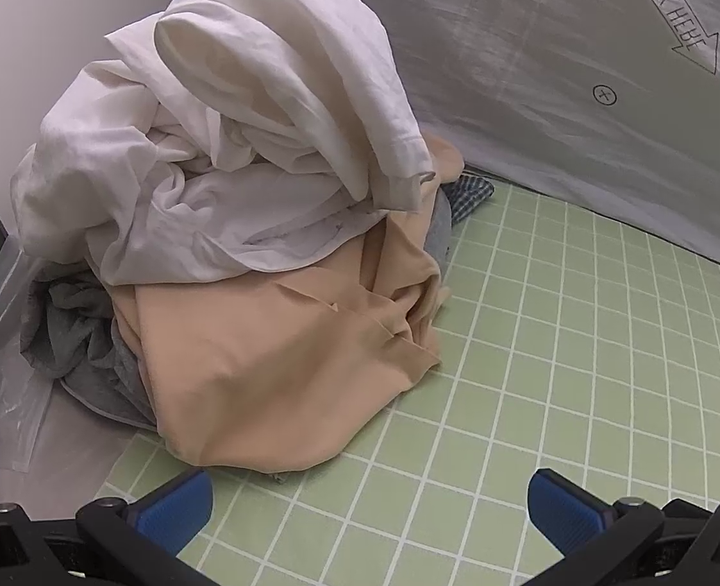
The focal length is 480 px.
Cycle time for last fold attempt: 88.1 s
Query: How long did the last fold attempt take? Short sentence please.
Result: The last fold attempt took 88.1 s.
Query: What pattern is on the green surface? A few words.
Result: Grid of white lines
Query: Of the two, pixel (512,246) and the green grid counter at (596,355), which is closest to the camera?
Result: The green grid counter at (596,355).
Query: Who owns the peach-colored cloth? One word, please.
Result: Unknown
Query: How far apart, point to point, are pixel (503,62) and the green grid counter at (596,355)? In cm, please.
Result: About 35.7 centimeters.
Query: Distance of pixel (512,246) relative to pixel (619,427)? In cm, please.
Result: About 23.1 centimeters.
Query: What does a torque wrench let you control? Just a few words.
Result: How tightly a fastener is turned
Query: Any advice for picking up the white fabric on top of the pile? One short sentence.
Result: Pinch a raised fold and lift slowly so the cloth underneath doesn't come with it.
